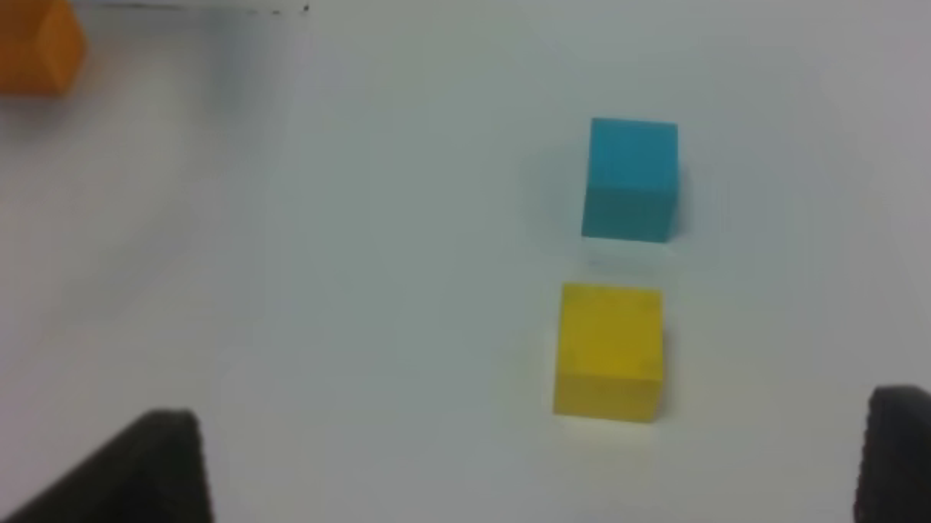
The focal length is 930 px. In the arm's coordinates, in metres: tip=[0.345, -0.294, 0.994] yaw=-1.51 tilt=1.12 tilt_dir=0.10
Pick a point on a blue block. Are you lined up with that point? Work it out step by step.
Blue block: at (632, 178)
Going straight down, the gripper lands: below the image
Offset right in the image: about 0.055 m
Offset up in the image: about 0.229 m
Image right, in the arm's axes = (cos(yaw), sin(yaw)) = (cos(-1.51), sin(-1.51)) = (0.061, -0.998)
Image up, in the arm's axes = (-sin(yaw), cos(yaw)) = (0.998, 0.061)
Move = offset right * image right + offset up * image up = 0.055 * (0.061, -0.998) + 0.229 * (0.998, 0.061) = (0.232, -0.041) m
New position = tip + move = (0.345, -0.294) + (0.232, -0.041) = (0.577, -0.335) m
Length of the move = sqrt(0.232^2 + (-0.041)^2) = 0.236 m
Lined up (within 0.02 m)? 0.236 >= 0.02, so no
